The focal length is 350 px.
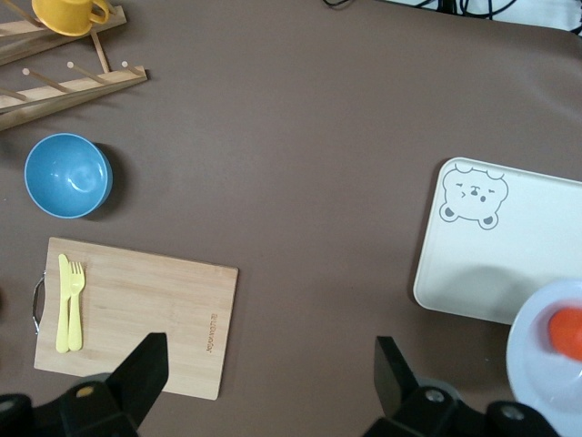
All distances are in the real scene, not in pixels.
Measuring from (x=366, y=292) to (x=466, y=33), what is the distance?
1.556ft

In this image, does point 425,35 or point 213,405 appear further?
point 213,405

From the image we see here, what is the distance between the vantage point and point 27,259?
2.031 ft

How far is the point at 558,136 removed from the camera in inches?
23.65

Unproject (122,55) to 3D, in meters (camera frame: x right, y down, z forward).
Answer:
(-0.293, -0.284, 0.596)

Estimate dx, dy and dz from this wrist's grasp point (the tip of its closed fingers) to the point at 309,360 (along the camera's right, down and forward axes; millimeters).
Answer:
(39, 185, 463)

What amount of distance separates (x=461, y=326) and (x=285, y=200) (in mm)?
384

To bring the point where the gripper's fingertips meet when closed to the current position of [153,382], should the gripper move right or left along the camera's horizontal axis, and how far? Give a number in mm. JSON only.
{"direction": "left", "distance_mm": 44}

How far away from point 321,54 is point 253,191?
0.853ft

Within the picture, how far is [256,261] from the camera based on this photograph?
24.31 inches

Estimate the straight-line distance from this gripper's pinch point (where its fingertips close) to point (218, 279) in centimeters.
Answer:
45.9

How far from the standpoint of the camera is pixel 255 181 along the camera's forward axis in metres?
0.609

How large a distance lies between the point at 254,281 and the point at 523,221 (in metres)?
0.480

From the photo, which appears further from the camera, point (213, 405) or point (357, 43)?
point (213, 405)

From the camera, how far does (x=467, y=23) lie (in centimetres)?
59.0

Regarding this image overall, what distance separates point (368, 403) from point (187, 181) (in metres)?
0.510

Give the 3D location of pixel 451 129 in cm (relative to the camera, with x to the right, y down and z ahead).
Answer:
(27.1, -15.9, 60.2)

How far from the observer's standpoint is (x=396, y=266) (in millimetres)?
617

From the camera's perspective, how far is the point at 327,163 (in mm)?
607

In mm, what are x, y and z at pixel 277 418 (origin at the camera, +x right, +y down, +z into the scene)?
(-29, 354, 633)

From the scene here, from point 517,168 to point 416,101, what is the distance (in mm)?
211

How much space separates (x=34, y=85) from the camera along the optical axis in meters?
0.600

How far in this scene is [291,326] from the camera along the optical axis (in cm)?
62.4

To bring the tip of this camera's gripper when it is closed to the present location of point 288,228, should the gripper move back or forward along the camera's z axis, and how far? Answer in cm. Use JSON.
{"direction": "forward", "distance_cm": 45.0}
